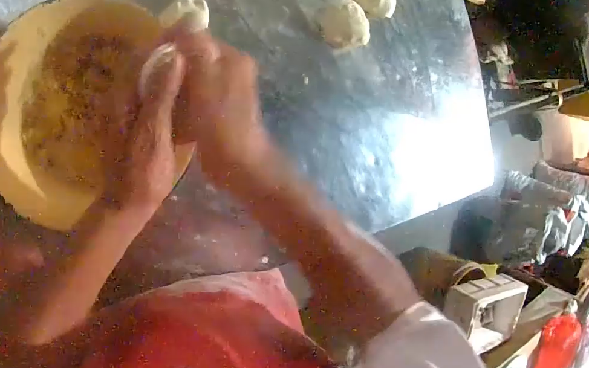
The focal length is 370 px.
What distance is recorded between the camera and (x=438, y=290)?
1227 millimetres

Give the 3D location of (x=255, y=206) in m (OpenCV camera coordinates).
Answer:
(-0.029, 0.017, 0.284)

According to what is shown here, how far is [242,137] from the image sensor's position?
0.878ft

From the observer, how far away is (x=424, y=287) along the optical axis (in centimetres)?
123.8

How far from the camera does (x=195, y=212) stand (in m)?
0.498

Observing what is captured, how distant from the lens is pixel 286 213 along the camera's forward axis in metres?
0.287

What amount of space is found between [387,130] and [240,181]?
404 millimetres

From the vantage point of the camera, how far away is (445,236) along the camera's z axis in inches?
61.16

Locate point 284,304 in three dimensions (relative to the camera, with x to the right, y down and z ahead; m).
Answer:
(-0.010, 0.172, 0.518)

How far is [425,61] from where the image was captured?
62.1cm

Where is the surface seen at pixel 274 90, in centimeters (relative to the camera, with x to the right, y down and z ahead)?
(-2.6, -13.9, 54.1)

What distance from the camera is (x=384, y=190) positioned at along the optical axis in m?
0.619

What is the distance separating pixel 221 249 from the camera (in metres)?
0.521
